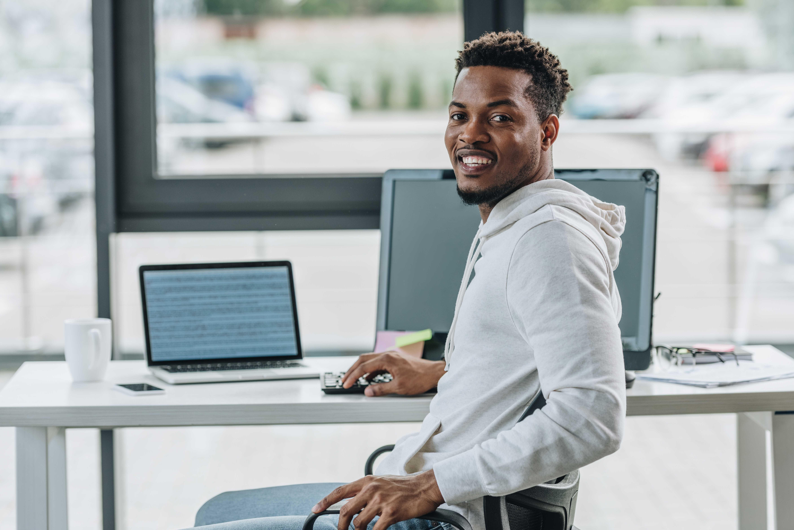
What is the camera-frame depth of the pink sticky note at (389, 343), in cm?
360.6
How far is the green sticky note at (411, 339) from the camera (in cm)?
355.8
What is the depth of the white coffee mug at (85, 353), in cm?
348.4
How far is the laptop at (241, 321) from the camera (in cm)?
360.1
